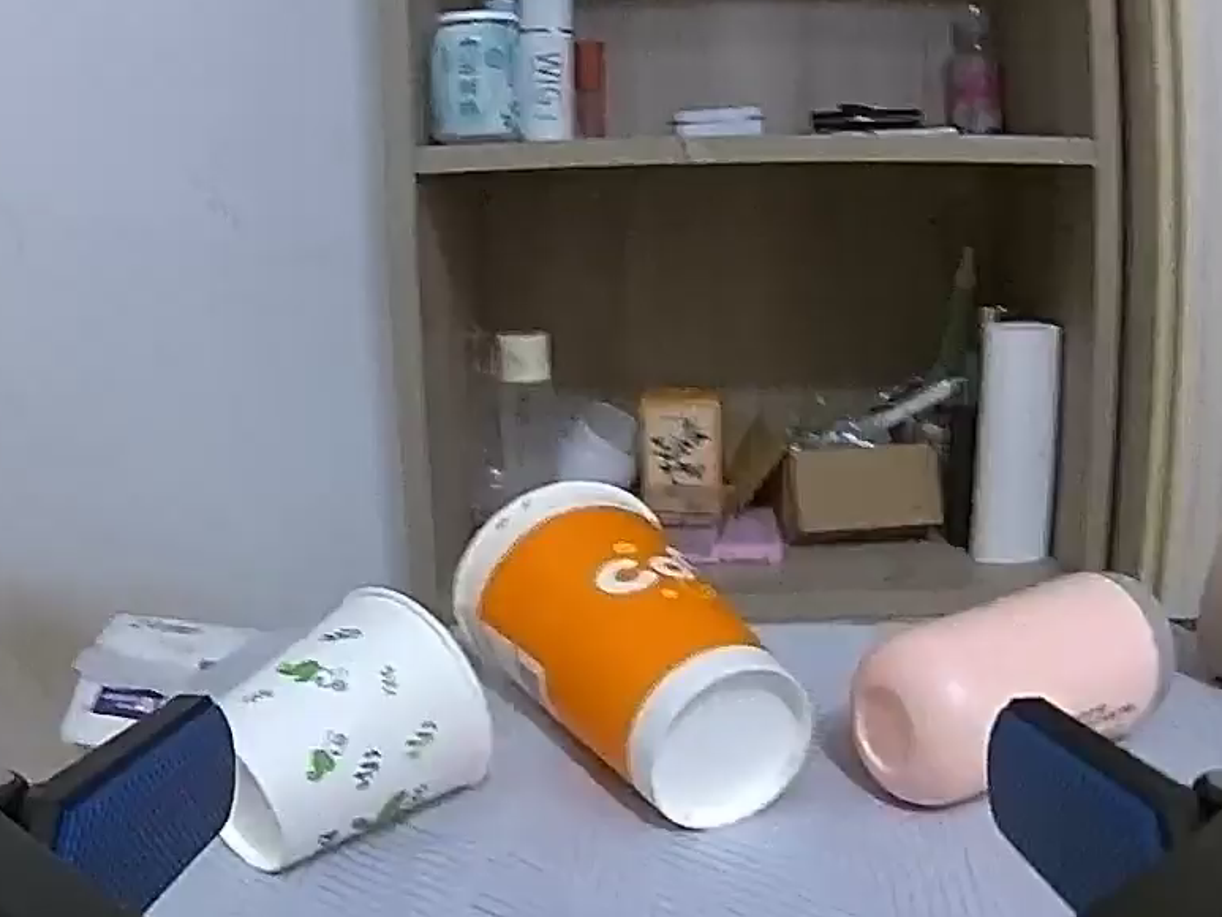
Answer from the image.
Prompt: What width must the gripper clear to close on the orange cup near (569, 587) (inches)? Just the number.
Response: 2.7

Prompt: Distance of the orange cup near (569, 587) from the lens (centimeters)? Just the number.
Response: 40.5

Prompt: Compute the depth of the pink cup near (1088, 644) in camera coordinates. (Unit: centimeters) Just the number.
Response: 36.9

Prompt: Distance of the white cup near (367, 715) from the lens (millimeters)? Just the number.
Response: 343

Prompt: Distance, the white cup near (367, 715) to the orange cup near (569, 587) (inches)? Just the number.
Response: 3.6

